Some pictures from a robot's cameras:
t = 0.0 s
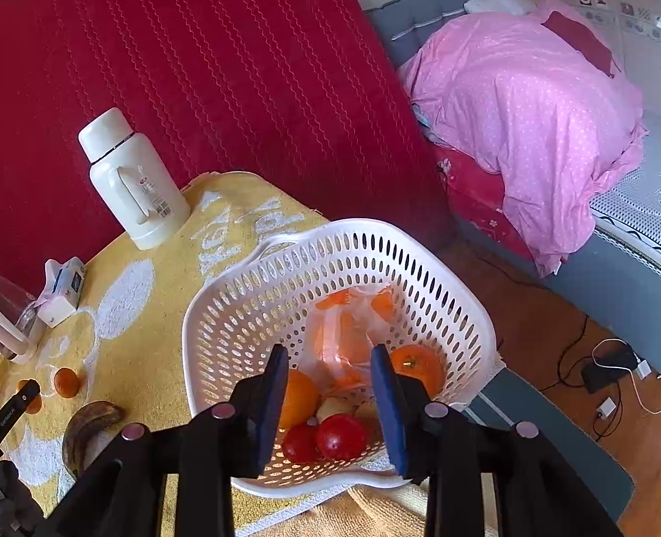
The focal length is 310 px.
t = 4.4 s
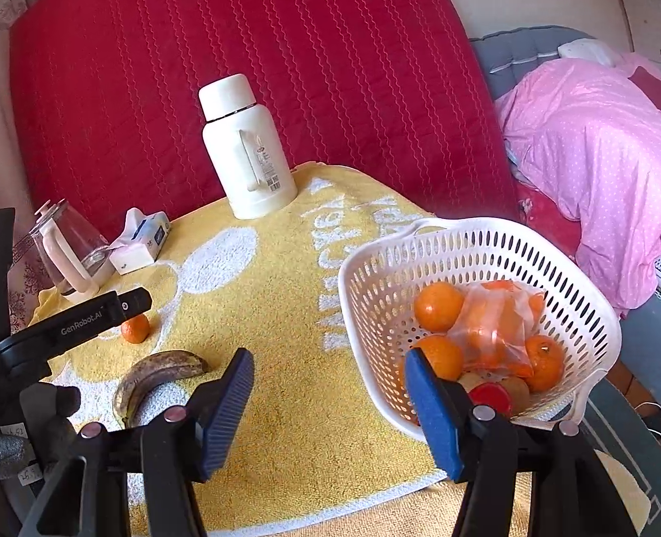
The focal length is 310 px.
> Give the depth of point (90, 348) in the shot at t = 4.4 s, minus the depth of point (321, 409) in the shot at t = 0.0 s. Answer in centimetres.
15.7 cm
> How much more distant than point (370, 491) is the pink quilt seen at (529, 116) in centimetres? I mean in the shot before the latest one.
52.5 cm
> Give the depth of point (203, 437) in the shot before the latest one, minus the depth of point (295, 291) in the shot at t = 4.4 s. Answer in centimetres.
-25.9 cm
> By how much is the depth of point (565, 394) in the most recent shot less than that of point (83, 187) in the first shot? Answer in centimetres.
55.9 cm
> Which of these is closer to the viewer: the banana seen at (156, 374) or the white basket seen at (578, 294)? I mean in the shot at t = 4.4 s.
the white basket
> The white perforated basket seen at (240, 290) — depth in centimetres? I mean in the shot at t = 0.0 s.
22.4 cm
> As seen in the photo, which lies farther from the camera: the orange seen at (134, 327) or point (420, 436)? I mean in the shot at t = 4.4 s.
the orange seen at (134, 327)
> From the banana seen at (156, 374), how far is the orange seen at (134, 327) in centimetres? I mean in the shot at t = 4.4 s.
9.4 cm
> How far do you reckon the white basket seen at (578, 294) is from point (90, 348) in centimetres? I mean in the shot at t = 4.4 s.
55.6 cm
